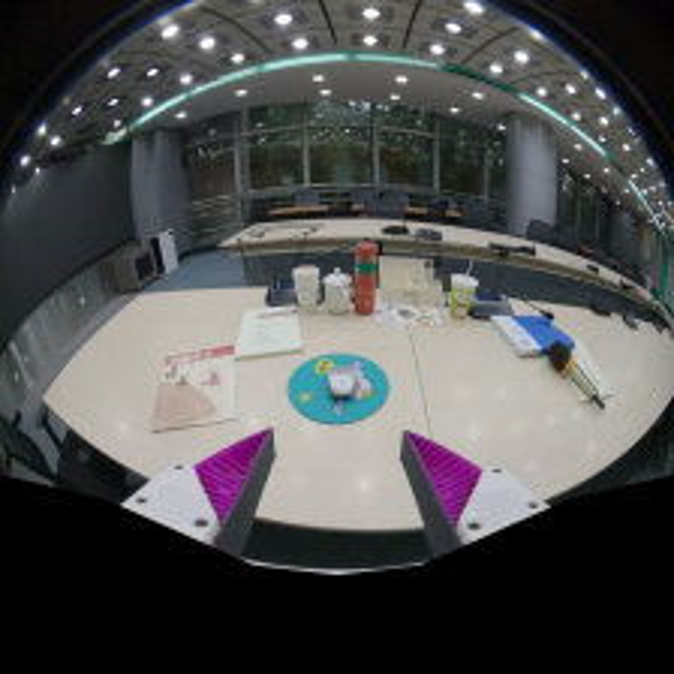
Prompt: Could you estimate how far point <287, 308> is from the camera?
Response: 0.864 m

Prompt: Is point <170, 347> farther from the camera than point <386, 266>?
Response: no

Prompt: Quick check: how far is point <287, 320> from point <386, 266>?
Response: 0.420 m

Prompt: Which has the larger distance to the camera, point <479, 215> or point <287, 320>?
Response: point <479, 215>

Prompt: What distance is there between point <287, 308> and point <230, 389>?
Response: 0.384 m

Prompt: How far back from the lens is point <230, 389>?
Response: 0.554 m

